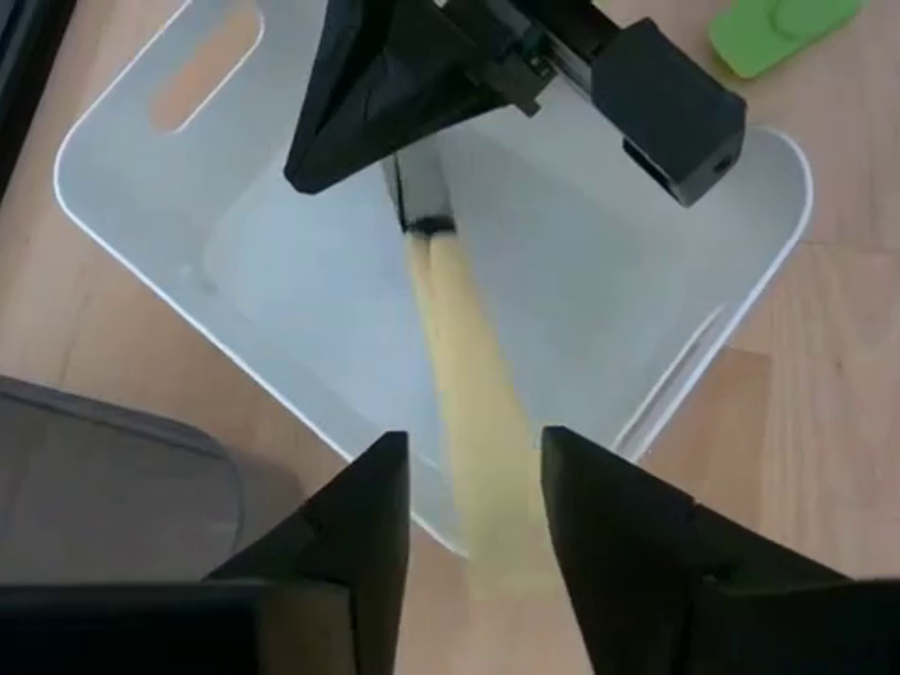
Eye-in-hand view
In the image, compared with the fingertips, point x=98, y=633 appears lower.
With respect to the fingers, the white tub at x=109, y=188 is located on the left.
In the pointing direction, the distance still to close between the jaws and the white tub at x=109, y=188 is 0.117 metres.
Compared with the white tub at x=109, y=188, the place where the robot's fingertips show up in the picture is lower.
